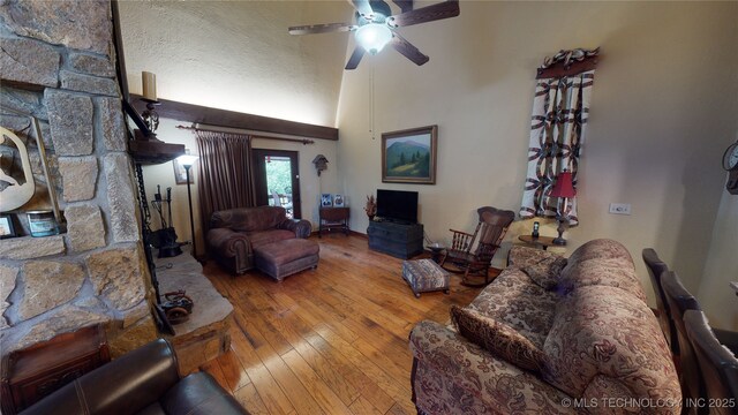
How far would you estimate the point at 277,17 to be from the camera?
10.9 feet

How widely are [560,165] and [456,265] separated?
1808mm

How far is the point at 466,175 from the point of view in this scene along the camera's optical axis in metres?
3.44

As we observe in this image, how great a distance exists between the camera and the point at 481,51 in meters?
3.09

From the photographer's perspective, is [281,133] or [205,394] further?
[281,133]

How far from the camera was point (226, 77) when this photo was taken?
357cm

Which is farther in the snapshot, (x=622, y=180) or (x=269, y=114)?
(x=269, y=114)

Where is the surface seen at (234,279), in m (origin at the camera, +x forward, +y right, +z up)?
(3.11, -1.80, -0.97)

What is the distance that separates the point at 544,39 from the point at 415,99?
67.9 inches

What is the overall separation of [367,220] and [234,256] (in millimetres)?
2629

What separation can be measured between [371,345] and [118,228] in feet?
6.02

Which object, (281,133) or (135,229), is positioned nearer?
(135,229)

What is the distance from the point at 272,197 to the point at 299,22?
2.98 metres

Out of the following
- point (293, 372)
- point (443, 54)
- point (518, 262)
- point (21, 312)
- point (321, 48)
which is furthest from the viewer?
point (321, 48)

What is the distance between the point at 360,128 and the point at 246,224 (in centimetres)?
284

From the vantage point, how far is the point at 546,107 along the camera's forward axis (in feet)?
8.71

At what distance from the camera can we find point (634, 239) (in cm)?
235

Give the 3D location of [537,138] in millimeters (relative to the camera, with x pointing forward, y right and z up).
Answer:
(2727, 1983, 806)

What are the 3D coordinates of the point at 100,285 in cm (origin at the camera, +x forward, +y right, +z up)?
(118, -136, -40)

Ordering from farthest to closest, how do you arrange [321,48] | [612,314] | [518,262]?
1. [321,48]
2. [518,262]
3. [612,314]

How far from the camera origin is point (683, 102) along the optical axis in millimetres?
2041

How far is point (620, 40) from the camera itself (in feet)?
7.35

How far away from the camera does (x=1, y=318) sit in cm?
101
